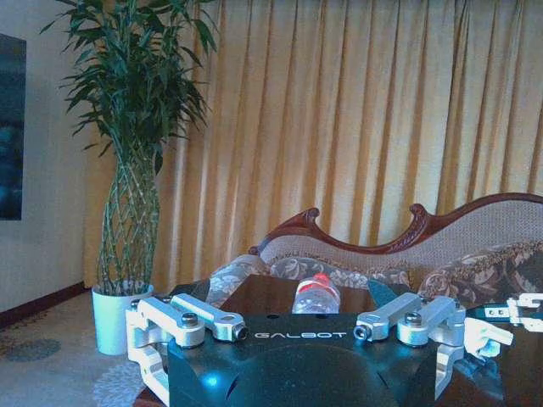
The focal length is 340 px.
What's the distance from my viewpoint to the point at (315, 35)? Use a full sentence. The scene depth at the point at (315, 35) is 7.7ft.
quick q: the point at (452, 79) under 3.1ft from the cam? no
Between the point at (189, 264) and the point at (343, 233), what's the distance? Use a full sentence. distance from the point at (189, 264) to the point at (343, 233) is roughly 3.9ft
